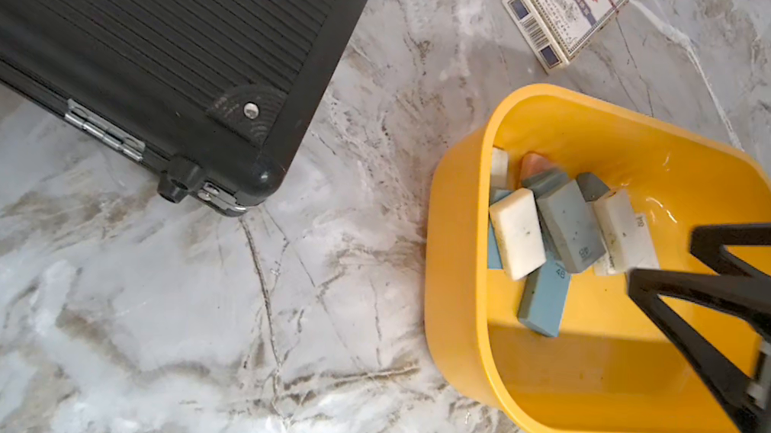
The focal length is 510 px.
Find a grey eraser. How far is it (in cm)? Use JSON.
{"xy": [571, 226], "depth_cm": 28.4}
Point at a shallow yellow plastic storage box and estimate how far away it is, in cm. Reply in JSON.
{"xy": [591, 386], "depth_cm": 32.2}
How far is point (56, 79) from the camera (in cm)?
18.8
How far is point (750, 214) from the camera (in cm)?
33.8
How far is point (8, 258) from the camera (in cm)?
21.6
